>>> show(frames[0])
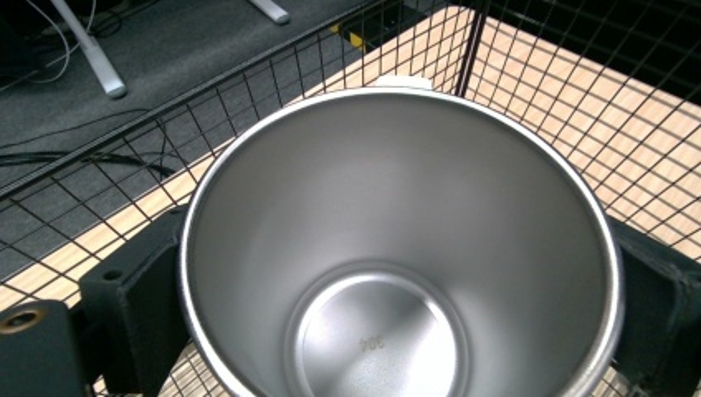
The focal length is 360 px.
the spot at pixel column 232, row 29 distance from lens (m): 1.66
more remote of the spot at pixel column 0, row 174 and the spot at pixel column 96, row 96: spot at pixel column 96, row 96
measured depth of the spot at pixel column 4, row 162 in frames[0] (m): 1.25
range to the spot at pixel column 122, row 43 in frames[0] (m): 1.64
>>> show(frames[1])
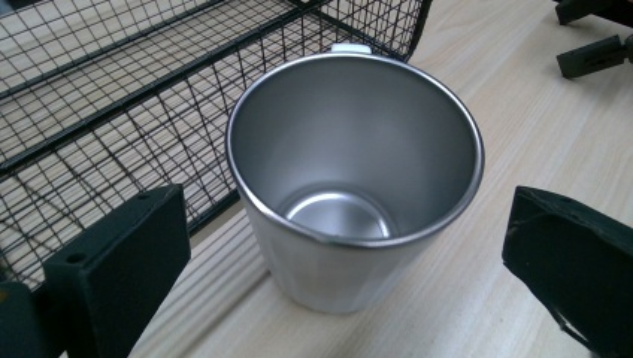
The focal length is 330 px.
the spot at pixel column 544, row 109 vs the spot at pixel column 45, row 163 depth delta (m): 0.04
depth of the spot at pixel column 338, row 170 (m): 0.20
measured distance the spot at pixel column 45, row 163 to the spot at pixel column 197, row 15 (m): 0.21
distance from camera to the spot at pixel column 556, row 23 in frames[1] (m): 0.34
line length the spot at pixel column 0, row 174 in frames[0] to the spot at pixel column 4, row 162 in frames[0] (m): 0.05
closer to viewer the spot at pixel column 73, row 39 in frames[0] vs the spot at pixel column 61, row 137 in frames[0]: spot at pixel column 61, row 137 in frames[0]
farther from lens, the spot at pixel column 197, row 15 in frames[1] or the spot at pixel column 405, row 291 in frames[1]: spot at pixel column 197, row 15 in frames[1]
